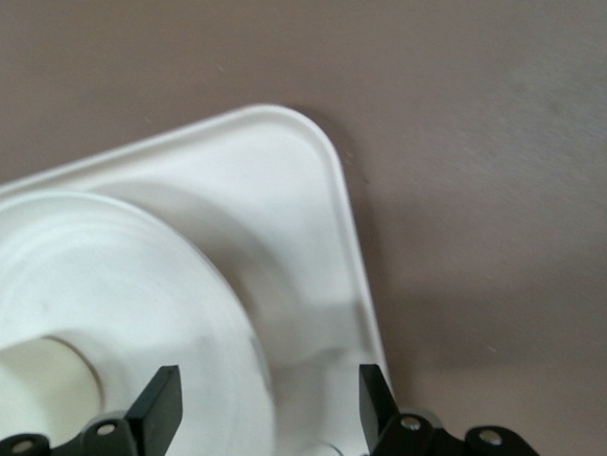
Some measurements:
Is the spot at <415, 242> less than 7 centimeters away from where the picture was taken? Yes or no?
No.
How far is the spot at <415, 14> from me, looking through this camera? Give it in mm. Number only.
166
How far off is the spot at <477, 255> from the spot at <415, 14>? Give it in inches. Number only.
4.0
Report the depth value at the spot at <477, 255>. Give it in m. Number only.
0.167
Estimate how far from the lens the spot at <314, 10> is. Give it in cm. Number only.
17.5
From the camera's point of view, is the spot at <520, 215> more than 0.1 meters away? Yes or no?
Yes.
